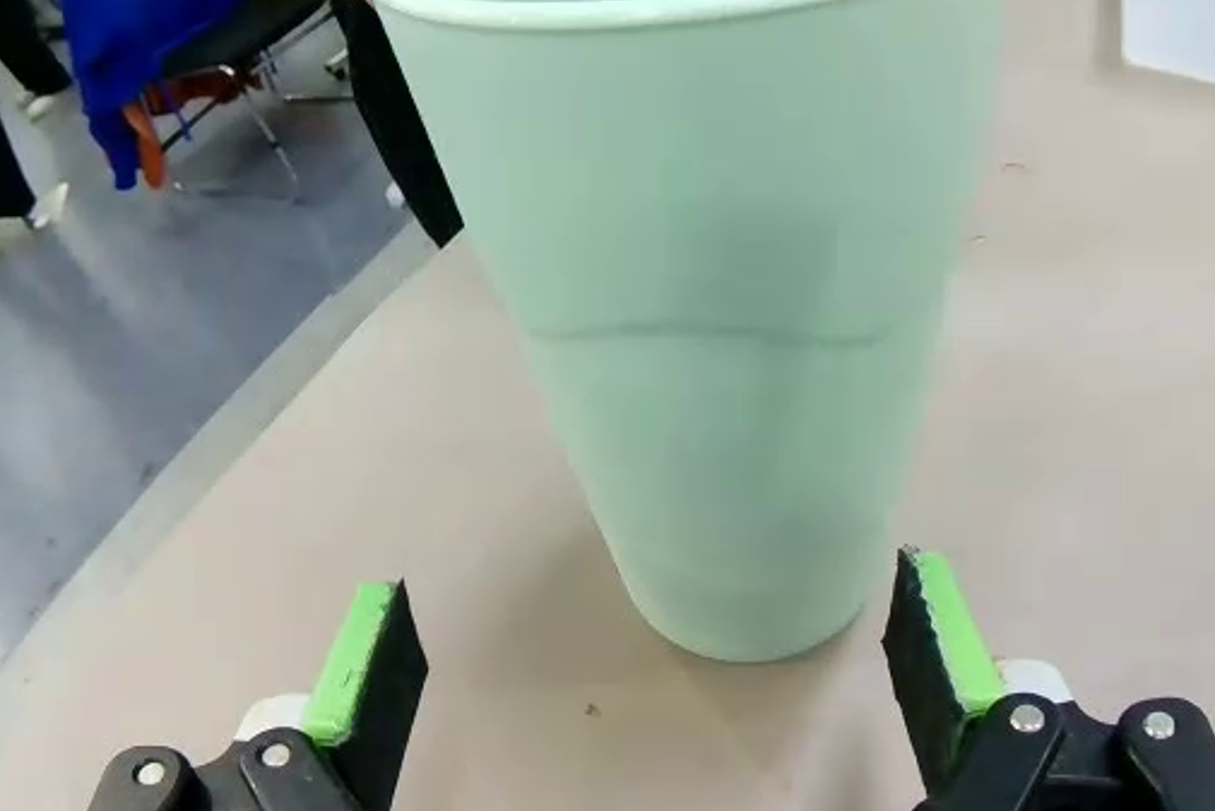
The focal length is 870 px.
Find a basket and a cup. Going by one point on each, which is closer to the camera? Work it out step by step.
Basket: pixel (1204, 18), depth ≈ 30.7 cm
Cup: pixel (696, 49), depth ≈ 8.0 cm
Comparison: 8.0 < 30.7
Answer: cup
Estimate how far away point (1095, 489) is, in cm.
20.3
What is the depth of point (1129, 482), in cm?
20.1
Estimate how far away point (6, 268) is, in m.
2.146
